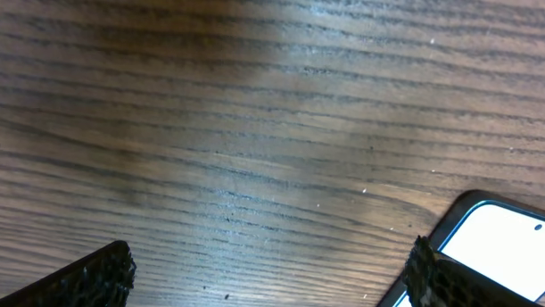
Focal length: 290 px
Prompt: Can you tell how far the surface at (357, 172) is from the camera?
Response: 0.112m

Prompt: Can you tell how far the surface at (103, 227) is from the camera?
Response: 0.111m

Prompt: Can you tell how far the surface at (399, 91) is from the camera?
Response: 0.100m

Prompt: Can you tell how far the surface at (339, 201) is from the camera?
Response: 0.117m

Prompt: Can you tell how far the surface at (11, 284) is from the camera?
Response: 0.118m

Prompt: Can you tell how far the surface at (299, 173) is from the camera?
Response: 0.109m

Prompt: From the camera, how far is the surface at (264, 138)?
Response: 0.102m

